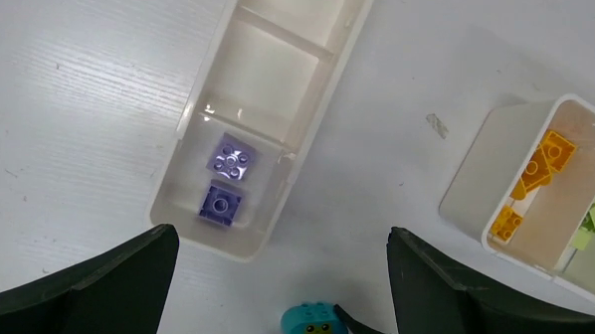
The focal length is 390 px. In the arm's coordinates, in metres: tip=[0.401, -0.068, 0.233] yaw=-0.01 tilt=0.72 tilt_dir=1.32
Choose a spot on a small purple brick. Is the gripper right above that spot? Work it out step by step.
Small purple brick: at (233, 158)
Going straight down, the gripper lands at: (239, 169)
Gap right in the image ≈ -0.005 m
Gap up in the image ≈ 0.010 m
Image right, in the arm's axes = (cos(yaw), sin(yaw)) = (cos(-0.01), sin(-0.01)) = (1.000, -0.010)
Image up, in the arm's axes = (-sin(yaw), cos(yaw)) = (0.010, 1.000)
Move = gap right × image right + gap up × image up = -0.005 × (1.000, -0.010) + 0.010 × (0.010, 1.000) = (-0.005, 0.010) m
New position = tip + move = (0.401, -0.068) + (-0.005, 0.010) = (0.396, -0.058) m
Distance to move = √((-0.005)² + 0.010²) = 0.011 m
Lined up (within 0.02 m)? 0.011 < 0.02, so yes
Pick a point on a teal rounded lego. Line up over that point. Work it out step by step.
Teal rounded lego: at (312, 329)
Going straight down, the gripper lands at: (239, 169)
Gap right in the image ≈ 0.066 m
Gap up in the image ≈ -0.154 m
Image right, in the arm's axes = (cos(yaw), sin(yaw)) = (cos(-0.01), sin(-0.01)) = (1.000, -0.010)
Image up, in the arm's axes = (-sin(yaw), cos(yaw)) = (0.010, 1.000)
Move = gap right × image right + gap up × image up = 0.066 × (1.000, -0.010) + (-0.154) × (0.010, 1.000) = (0.064, -0.155) m
New position = tip + move = (0.401, -0.068) + (0.064, -0.155) = (0.465, -0.223) m
Distance to move = √(0.064² + (-0.155)²) = 0.168 m
Lined up before the move (within 0.02 m)? 0.168 ≥ 0.02, so no
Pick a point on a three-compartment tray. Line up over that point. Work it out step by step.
Three-compartment tray: at (298, 4)
Going straight down, the gripper lands at: (239, 169)
Gap right in the image ≈ 0.054 m
Gap up in the image ≈ 0.141 m
Image right, in the arm's axes = (cos(yaw), sin(yaw)) = (cos(-0.01), sin(-0.01)) = (1.000, -0.010)
Image up, in the arm's axes = (-sin(yaw), cos(yaw)) = (0.010, 1.000)
Move = gap right × image right + gap up × image up = 0.054 × (1.000, -0.010) + 0.141 × (0.010, 1.000) = (0.055, 0.140) m
New position = tip + move = (0.401, -0.068) + (0.055, 0.140) = (0.456, 0.072) m
Distance to move = √(0.055² + 0.140²) = 0.150 m
Lined up before the move (within 0.02 m)? 0.150 ≥ 0.02, so no
